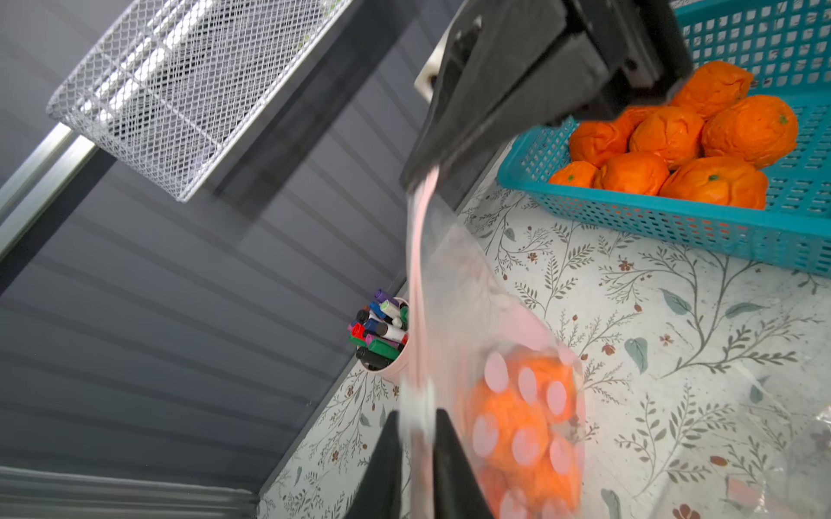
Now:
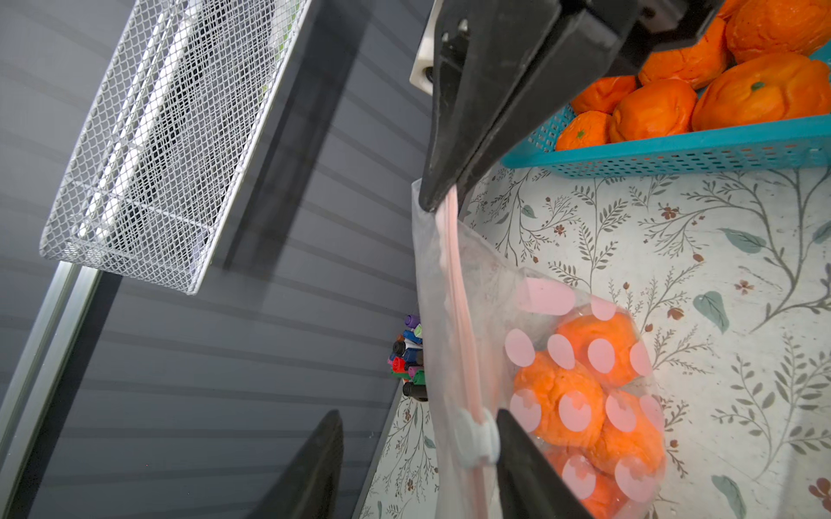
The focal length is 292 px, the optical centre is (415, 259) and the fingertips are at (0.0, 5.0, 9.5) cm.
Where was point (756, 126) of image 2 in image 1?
[706, 204]
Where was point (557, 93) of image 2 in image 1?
[549, 100]
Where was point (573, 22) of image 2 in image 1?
[573, 40]
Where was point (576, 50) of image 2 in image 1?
[572, 65]
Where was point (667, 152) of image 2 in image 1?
[635, 207]
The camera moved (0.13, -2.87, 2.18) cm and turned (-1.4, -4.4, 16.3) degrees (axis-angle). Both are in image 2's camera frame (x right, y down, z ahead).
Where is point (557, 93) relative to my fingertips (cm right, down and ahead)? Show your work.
Same point in image 1: (549, 100)
Lens distortion: small
With the camera's turn undone = (549, 100) rotated by (1.4, 4.4, -16.3) degrees = (525, 49)
Shift in y = 49 − 93 = -44 px
Pixels from centre = 49 − 259 = -210 px
Depth = (focal length × move down − pixels from centre × move ahead) ÷ shift = (292 × (-2.87) − (-210) × 2.18) ÷ (-44) = (-838.04 − (-457.8)) ÷ (-44) = -380.24 ÷ (-44) = 8.6 cm
Right of the camera ≈ 4.2 cm
Down from the camera ≈ -4.6 cm
Offset = (right, down, depth) − fingertips = (4.2, -4.6, 8.6) − (0.0, 5.0, 9.5) = (4.2, -9.6, -0.9) cm
Between the fingers? no
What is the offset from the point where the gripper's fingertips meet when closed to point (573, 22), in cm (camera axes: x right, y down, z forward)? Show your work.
Same point in image 1: (573, 40)
Lens distortion: small, but non-square pixels can throw off triangulation
Depth by eye ≈ 8.2 cm
Right of the camera ≈ 4.5 cm
Down from the camera ≈ -6.3 cm
Offset = (right, down, depth) − fingertips = (4.5, -6.3, 8.2) − (0.0, 5.0, 9.5) = (4.5, -11.3, -1.3) cm
Between the fingers? no
